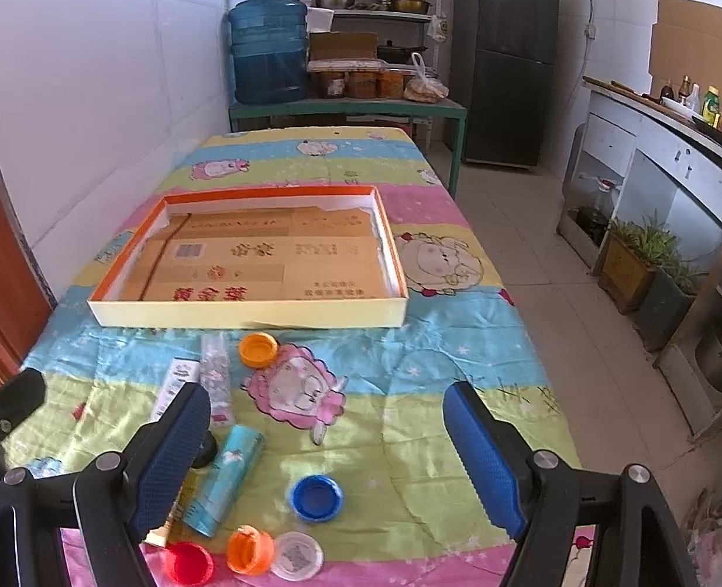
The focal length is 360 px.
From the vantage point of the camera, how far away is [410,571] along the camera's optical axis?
16.4 centimetres

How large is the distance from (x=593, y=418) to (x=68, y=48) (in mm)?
1320

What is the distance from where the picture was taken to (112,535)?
0.044m

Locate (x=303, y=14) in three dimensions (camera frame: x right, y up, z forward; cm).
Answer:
(-16.5, 91.5, 90.4)

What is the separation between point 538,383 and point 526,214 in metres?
1.640

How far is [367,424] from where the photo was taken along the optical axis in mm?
243

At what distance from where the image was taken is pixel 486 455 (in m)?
0.083

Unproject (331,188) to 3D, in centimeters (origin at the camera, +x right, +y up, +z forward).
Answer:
(-3.8, 13.9, 46.4)

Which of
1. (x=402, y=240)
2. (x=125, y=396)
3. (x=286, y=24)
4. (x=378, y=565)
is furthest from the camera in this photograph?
(x=286, y=24)

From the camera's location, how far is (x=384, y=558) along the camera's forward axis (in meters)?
0.170

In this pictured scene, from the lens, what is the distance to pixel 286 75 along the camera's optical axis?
1.031 m

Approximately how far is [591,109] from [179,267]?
1580mm

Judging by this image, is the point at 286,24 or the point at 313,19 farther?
the point at 313,19

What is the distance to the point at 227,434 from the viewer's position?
22.6 centimetres

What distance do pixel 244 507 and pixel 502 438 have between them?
0.180 metres

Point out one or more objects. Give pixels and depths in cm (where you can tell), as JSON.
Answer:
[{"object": "light-blue tube", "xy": [225, 478], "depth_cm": 19.3}, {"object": "tray", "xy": [250, 315], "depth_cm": 29.5}, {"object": "blue cap", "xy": [316, 497], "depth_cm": 19.7}, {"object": "orange cap", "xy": [257, 349], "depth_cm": 28.2}, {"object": "clear lid", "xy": [297, 555]}, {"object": "cartoon-print cloth", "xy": [449, 349], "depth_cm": 30.2}]

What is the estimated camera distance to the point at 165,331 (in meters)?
0.297

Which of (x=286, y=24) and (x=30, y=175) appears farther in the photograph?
(x=286, y=24)
